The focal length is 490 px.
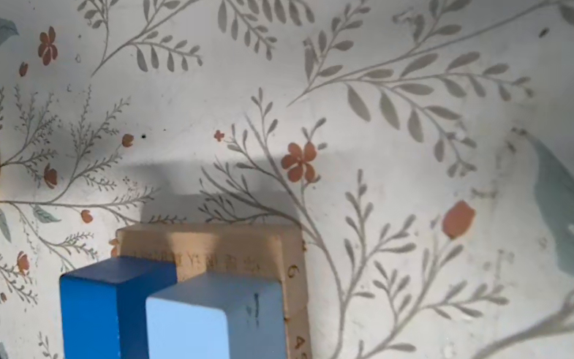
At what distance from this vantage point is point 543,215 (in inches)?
5.41

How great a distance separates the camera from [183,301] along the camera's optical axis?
0.454 ft

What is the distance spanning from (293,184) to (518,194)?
62 mm

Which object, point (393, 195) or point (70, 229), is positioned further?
point (70, 229)

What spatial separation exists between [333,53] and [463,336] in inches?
3.27

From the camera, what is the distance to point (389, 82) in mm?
150

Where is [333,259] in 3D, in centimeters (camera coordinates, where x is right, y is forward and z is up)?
(1.3, 16.4, -2.3)

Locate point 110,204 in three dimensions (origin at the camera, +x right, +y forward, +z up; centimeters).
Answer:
(-8.0, 21.0, -1.0)

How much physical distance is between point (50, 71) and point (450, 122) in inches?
7.05

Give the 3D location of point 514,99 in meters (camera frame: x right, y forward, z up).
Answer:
(0.055, 0.137, 0.020)

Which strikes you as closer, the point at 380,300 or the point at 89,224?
the point at 380,300

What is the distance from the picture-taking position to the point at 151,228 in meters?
0.186

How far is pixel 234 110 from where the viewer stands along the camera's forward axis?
17.4cm

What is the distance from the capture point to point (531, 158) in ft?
0.448

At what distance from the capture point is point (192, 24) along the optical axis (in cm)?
17.9

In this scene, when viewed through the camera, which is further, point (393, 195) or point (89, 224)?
point (89, 224)

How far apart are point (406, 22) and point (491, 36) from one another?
0.070ft

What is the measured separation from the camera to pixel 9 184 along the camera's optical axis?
0.807 feet

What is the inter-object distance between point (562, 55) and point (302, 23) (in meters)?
0.069

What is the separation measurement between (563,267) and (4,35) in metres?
0.255

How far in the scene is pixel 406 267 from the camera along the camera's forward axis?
15.4cm
